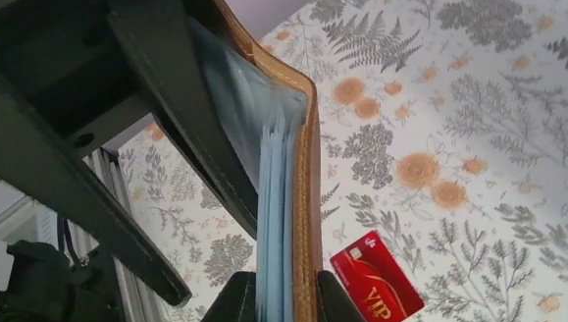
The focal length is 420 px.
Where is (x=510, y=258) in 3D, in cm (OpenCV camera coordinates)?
(19.0, 8.2, 35.7)

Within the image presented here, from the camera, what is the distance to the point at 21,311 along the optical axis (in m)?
0.378

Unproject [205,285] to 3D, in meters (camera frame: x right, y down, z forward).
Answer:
(-0.088, 0.137, 0.473)

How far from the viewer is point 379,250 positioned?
0.408 meters

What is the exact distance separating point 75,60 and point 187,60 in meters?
0.036

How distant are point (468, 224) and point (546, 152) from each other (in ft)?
0.324

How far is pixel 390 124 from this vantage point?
47.5 centimetres

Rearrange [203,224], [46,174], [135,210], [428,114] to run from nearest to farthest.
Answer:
[46,174] → [428,114] → [203,224] → [135,210]

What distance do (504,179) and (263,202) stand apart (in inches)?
14.37

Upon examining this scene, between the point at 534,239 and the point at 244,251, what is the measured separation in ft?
0.921

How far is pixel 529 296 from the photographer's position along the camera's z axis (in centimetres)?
33.7

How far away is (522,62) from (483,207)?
174 millimetres

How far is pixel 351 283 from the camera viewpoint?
40.3 cm

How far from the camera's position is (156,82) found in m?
0.116

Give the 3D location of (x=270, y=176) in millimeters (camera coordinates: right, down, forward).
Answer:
(-3, 3, 94)

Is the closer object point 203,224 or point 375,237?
point 375,237

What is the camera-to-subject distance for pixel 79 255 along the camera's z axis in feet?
1.884

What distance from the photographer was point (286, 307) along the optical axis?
2.99 inches

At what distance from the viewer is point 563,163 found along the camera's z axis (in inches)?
14.81

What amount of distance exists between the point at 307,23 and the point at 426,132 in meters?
0.279

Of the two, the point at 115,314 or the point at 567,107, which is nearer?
the point at 567,107

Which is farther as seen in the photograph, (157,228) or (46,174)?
(157,228)

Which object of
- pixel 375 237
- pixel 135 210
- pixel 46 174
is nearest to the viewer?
pixel 46 174
